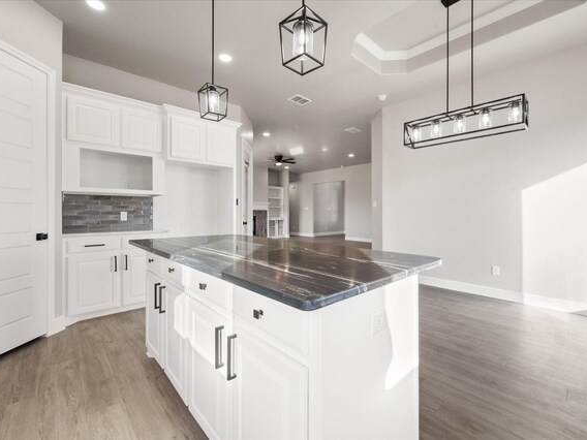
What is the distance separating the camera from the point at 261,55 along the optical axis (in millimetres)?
3366

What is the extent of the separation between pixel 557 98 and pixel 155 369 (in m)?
5.07

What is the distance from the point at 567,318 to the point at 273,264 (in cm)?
372

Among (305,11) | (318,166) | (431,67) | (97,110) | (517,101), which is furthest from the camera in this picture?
(318,166)

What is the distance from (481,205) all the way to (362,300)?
12.6 ft

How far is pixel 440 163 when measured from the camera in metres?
4.42

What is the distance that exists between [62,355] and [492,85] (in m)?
5.64

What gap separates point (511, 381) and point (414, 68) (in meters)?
3.53

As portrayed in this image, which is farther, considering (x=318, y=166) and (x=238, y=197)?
(x=318, y=166)

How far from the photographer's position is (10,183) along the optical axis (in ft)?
7.46

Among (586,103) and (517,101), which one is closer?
(517,101)

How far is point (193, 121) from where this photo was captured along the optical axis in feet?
12.7

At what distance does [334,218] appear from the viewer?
45.1 feet

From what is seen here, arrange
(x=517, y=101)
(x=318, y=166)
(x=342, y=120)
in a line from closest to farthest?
1. (x=517, y=101)
2. (x=342, y=120)
3. (x=318, y=166)

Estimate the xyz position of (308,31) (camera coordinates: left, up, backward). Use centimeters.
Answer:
(-7, 88, -134)

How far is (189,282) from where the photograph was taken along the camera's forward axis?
1.57 metres

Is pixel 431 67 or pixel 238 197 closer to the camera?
pixel 431 67

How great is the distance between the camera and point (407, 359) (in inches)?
52.7

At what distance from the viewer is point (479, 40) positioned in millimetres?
3237

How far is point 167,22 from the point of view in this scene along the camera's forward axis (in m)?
2.75

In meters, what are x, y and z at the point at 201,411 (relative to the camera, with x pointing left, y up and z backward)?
(0.48, -0.99, -1.46)

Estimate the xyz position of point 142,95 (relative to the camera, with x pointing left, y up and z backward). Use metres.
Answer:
(2.08, 1.71, -3.84)

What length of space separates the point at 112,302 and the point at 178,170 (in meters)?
2.00
